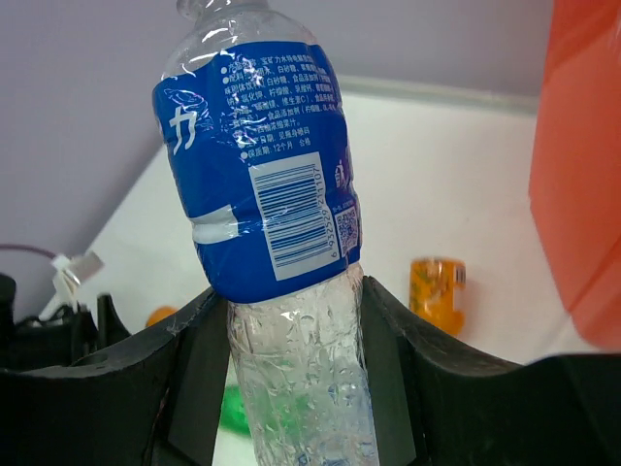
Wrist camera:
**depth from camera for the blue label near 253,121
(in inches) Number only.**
4.1

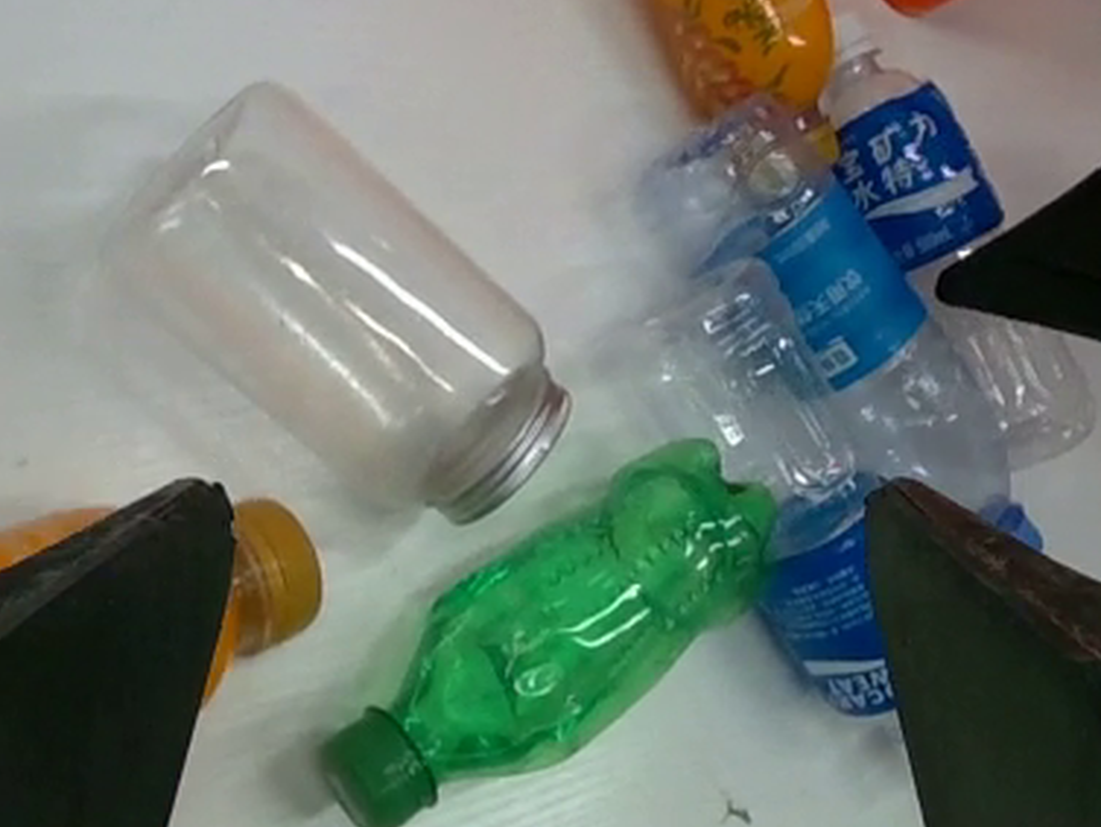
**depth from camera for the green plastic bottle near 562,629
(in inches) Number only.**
13.2

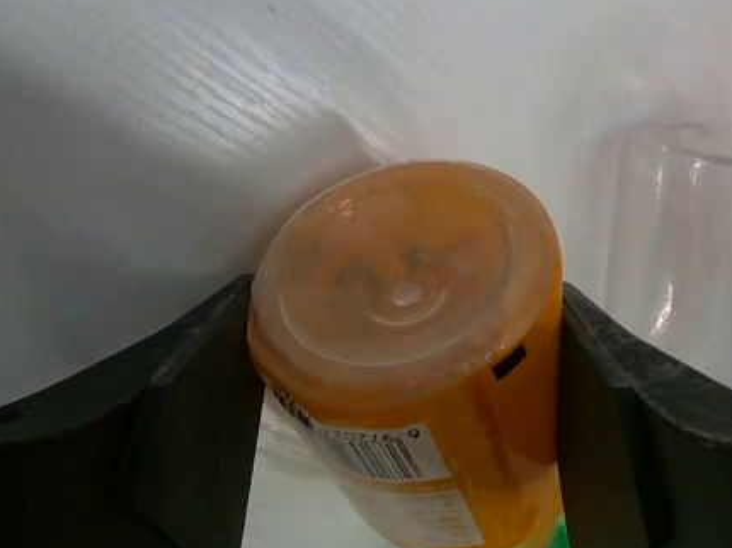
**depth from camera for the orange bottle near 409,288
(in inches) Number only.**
4.8

